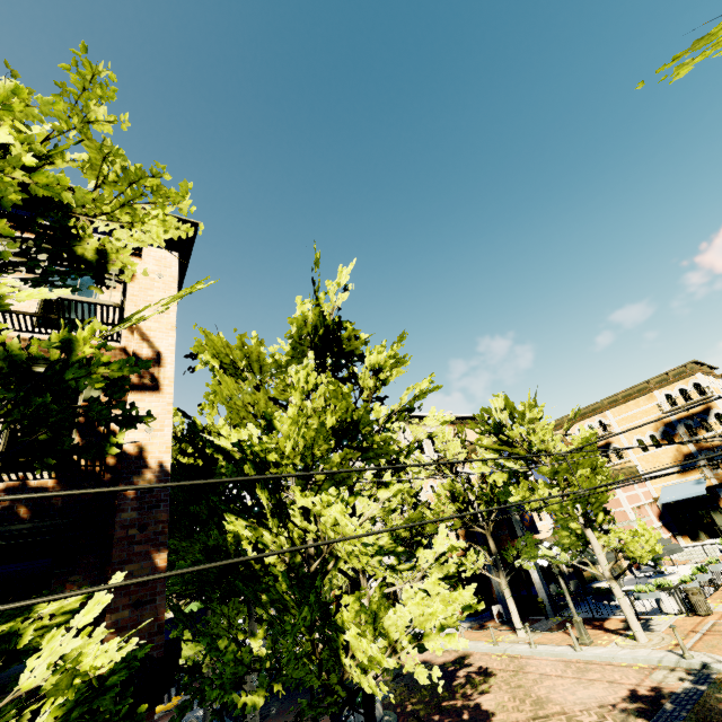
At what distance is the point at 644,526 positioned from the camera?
14.0 meters

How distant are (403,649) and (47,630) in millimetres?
5219

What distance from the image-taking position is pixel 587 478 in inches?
566

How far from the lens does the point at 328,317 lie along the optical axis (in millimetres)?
9289

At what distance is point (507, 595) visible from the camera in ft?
58.2

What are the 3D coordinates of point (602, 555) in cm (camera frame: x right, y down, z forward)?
(948, 763, 1415)

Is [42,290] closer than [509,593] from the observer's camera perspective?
Yes

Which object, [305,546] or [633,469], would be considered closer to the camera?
[305,546]

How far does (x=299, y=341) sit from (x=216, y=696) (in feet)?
19.8

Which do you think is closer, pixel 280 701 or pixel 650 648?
pixel 650 648

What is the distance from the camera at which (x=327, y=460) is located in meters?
6.88

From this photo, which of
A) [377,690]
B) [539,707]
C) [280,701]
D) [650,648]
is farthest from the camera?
[280,701]

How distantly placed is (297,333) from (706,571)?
844 inches

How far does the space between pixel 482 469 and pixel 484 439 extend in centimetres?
326

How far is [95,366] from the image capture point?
358 centimetres

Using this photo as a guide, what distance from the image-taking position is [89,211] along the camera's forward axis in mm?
4555

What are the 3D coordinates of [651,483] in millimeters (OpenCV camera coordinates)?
(23613, 9949, 29344)

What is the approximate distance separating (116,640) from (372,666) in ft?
13.7

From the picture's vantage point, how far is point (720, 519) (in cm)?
2600

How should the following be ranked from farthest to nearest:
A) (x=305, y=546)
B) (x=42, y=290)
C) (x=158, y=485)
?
(x=42, y=290), (x=305, y=546), (x=158, y=485)

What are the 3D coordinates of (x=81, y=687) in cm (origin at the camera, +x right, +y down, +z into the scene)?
(-213, 249, 275)

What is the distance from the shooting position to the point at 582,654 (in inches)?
524

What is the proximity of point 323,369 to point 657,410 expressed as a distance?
1288 inches
